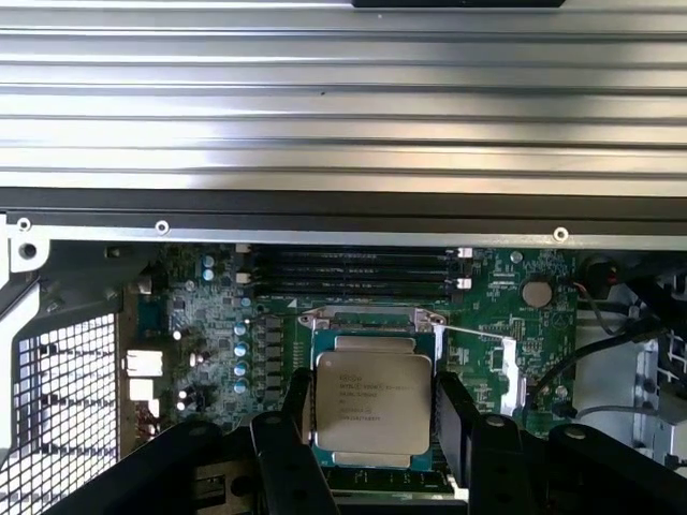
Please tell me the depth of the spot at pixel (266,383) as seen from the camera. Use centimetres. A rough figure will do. Somewhere near 30 centimetres.
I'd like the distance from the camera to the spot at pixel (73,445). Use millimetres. Its depth is about 324 millimetres.
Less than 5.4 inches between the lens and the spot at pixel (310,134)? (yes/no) No.
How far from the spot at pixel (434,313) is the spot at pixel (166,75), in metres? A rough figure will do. That's roughly 0.26 metres.
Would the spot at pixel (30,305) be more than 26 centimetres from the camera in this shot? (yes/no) No.
